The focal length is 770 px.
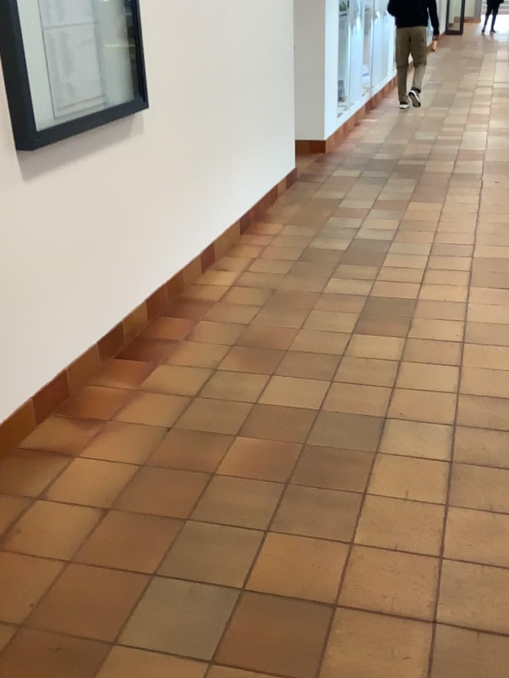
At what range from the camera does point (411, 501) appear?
2.37m

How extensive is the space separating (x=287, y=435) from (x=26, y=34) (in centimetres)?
161

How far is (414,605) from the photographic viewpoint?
1956 millimetres

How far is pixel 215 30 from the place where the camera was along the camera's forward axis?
438cm

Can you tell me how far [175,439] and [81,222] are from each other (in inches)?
38.2

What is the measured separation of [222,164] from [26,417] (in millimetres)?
2394

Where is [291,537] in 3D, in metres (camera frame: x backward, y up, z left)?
(-2.24, -0.58, -0.11)

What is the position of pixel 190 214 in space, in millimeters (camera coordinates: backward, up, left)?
(-4220, 676, 350)

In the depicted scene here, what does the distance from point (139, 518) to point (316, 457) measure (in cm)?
64

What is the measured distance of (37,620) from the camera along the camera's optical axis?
1.97 m

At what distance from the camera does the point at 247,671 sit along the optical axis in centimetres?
179

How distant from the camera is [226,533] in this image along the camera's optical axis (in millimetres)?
2266

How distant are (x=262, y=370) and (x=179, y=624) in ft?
4.74

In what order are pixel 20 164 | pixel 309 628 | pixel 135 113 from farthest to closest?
1. pixel 135 113
2. pixel 20 164
3. pixel 309 628

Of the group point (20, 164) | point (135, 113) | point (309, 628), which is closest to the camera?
point (309, 628)

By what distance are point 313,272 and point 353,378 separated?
1.28 meters

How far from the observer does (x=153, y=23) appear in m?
3.56

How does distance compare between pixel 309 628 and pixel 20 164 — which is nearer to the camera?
pixel 309 628

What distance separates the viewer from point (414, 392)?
301cm

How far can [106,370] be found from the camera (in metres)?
3.27

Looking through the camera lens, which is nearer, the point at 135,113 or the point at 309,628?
the point at 309,628

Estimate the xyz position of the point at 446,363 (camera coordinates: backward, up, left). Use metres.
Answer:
(-3.23, -0.10, -0.82)
